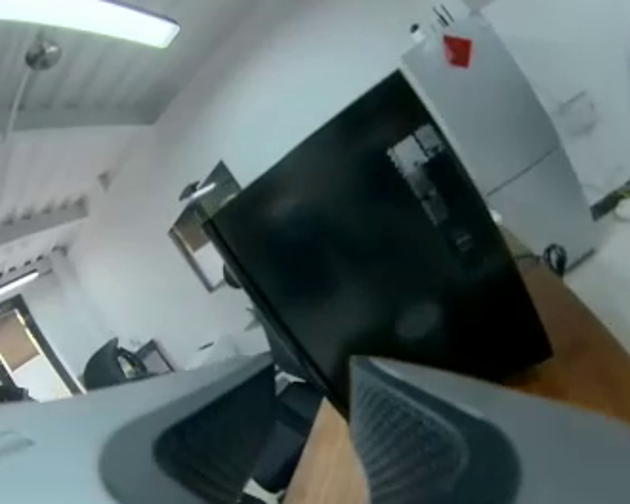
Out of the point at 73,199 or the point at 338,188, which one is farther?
the point at 73,199

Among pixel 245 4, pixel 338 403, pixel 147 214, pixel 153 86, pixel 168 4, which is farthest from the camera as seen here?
pixel 147 214

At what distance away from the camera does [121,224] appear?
3.166 metres

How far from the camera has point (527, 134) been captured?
1227 millimetres

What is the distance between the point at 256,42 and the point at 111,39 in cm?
113.3

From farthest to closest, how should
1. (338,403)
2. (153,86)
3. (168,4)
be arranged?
(153,86)
(168,4)
(338,403)

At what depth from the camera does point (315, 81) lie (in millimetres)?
1907

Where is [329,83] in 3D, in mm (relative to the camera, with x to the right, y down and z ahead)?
(109, -1221, 1874)

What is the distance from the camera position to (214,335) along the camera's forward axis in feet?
10.323

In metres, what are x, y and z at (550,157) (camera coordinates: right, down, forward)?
(1.260, -0.477, 1.234)

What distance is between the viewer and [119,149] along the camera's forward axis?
2810 mm

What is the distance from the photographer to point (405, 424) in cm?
7.7

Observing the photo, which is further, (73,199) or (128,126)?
(73,199)

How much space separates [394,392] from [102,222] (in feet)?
14.238

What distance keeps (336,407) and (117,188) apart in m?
3.693

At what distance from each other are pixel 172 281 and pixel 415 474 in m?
3.488

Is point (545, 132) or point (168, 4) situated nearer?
point (545, 132)

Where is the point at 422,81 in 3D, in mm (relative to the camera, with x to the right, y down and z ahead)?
(554, -856, 1261)

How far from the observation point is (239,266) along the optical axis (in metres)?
0.433

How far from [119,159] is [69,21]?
7.861ft

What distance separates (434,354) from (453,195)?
23.1cm

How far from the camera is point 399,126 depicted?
30.5 centimetres

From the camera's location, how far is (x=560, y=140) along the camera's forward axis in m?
1.192
